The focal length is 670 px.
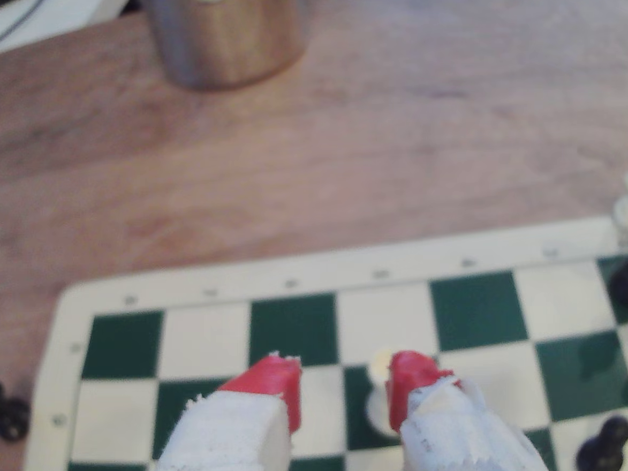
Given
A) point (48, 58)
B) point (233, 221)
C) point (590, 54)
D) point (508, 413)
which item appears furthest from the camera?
point (48, 58)

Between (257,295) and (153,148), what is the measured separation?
5.29 inches

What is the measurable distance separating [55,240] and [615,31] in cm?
38.1

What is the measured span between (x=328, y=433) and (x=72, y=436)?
0.344 feet

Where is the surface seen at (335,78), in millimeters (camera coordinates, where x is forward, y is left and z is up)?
(393, -13, 96)

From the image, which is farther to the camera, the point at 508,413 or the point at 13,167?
the point at 13,167

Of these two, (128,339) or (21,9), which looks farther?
(21,9)

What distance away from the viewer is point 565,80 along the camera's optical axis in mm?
362

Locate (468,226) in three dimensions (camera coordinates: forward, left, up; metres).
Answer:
(0.293, -0.069, 0.004)

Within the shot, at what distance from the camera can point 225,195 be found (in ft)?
1.089

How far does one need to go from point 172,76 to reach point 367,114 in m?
0.136

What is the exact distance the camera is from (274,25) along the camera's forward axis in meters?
0.387

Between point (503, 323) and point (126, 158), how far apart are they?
23.2 cm

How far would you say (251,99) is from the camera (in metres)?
0.390

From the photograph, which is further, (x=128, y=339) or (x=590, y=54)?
(x=590, y=54)

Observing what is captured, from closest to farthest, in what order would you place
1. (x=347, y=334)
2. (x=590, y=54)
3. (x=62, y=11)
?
1. (x=347, y=334)
2. (x=590, y=54)
3. (x=62, y=11)

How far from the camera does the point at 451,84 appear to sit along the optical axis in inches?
14.63

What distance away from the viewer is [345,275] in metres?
0.282

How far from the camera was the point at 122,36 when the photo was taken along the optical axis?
48.9 cm

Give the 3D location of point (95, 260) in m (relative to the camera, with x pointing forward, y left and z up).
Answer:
(0.313, 0.108, -0.012)

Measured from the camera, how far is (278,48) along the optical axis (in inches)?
15.65

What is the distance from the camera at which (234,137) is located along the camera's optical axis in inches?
14.38

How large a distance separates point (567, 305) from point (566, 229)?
44 mm
